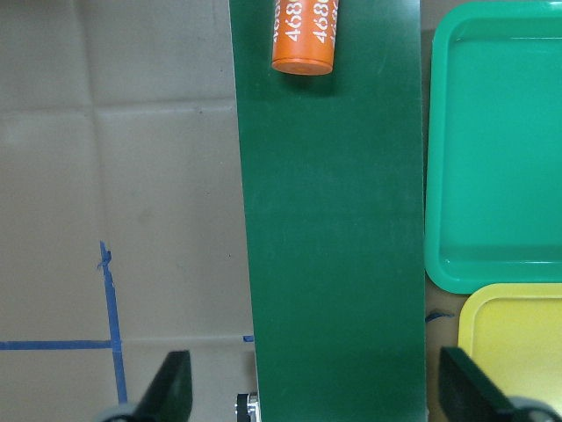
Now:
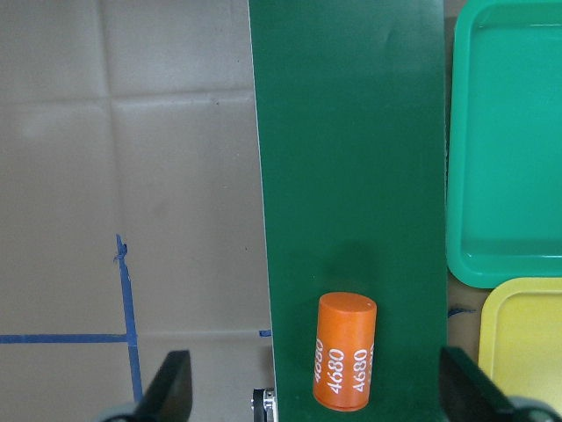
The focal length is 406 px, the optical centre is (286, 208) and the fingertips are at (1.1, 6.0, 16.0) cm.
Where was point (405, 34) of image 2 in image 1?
[382, 47]
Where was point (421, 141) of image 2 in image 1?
[399, 149]
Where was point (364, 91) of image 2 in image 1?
[343, 100]
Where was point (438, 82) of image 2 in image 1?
[416, 94]
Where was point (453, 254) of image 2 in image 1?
[432, 261]
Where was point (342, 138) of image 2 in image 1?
[322, 145]
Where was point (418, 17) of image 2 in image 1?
[395, 31]
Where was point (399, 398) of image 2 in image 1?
[381, 400]
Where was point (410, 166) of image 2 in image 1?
[388, 174]
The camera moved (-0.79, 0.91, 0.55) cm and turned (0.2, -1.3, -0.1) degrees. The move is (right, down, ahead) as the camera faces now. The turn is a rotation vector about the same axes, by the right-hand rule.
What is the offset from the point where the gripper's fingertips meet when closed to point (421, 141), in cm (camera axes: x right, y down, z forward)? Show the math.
Match in image 1: (399, 149)
Lens distortion: small
Corrected for the turn = (399, 149) rotated by (-0.2, 1.3, 0.1) degrees = (409, 150)
Parallax in x = 409 - 421 = -12 px
Pixels from centre = 409 - 286 = 123 px
Depth = (focal length * move right - pixels from centre * move ahead) / parallax = (406 * (-0.79) - 123 * 0.55) / (-12) = (-320.74 - 67.65) / (-12) = -388.39 / (-12) = 32.4 cm
Right of the camera = (x - centre x) * depth / focal length = (421 - 286) * 32.4 / 406 = 10.8 cm
Down from the camera = (y - centre y) * depth / focal length = (141 - 208) * 32.4 / 406 = -5.3 cm
Offset = (right, down, depth) - fingertips = (10.8, -5.3, 32.4) - (1.1, 6.0, 16.0) = (9.7, -11.3, 16.4) cm
Would closing now pinch that exact spot? no
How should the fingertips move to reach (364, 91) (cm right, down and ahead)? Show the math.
Match in image 1: (343, 100)
Lens distortion: small
Corrected for the turn = (343, 100) rotated by (-0.2, 1.3, 0.1) degrees = (353, 101)
Parallax in x = 353 - 364 = -11 px
Pixels from centre = 353 - 286 = 67 px
Depth = (focal length * move right - pixels from centre * move ahead) / parallax = (406 * (-0.79) - 67 * 0.55) / (-11) = (-320.74 - 36.85) / (-11) = -357.59 / (-11) = 32.5 cm
Right of the camera = (x - centre x) * depth / focal length = (364 - 286) * 32.5 / 406 = 6.2 cm
Down from the camera = (y - centre y) * depth / focal length = (91 - 208) * 32.5 / 406 = -9.4 cm
Offset = (right, down, depth) - fingertips = (6.2, -9.4, 32.5) - (1.1, 6.0, 16.0) = (5.1, -15.4, 16.5) cm
Would closing now pinch that exact spot? no
